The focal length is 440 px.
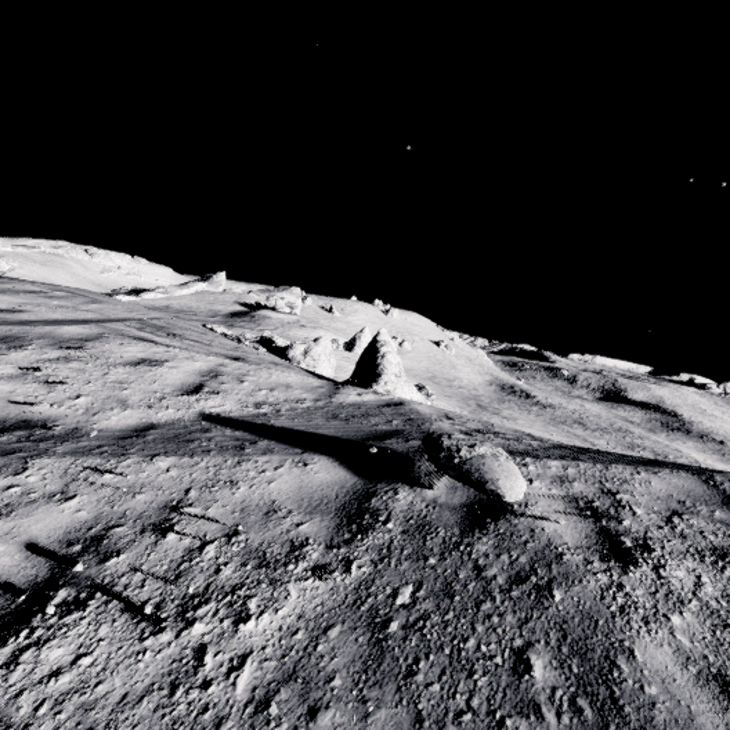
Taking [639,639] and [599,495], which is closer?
[639,639]

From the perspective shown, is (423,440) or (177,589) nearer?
(177,589)

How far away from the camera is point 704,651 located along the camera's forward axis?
2.62 m

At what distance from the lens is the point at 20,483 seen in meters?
4.03

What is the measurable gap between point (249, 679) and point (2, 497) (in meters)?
2.68

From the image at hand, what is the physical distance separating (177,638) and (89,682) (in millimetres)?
498

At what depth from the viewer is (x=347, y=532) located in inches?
147

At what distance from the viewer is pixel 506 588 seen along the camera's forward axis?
313 centimetres

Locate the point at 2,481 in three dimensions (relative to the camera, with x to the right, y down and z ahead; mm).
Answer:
(-3056, 981, 4027)

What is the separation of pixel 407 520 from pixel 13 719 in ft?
8.60

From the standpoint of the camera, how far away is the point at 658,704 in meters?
2.31

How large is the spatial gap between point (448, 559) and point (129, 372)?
18.3 feet

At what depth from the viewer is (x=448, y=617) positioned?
2.94 meters

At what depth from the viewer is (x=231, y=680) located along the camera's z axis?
104 inches

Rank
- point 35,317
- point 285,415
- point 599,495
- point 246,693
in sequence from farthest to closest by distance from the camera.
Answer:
1. point 35,317
2. point 285,415
3. point 599,495
4. point 246,693

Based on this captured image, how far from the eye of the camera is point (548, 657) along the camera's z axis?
2611 millimetres

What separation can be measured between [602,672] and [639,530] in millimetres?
1789

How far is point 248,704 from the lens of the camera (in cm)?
253

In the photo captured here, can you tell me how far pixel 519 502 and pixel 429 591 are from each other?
1.37m

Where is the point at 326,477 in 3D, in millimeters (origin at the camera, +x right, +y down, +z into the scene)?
(-351, 1088, 4398)

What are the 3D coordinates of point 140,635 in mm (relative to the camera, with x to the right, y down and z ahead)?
(-1334, 1616, 2852)

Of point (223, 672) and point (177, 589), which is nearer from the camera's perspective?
point (223, 672)

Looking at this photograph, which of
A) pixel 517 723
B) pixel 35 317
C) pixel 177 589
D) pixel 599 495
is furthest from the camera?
pixel 35 317
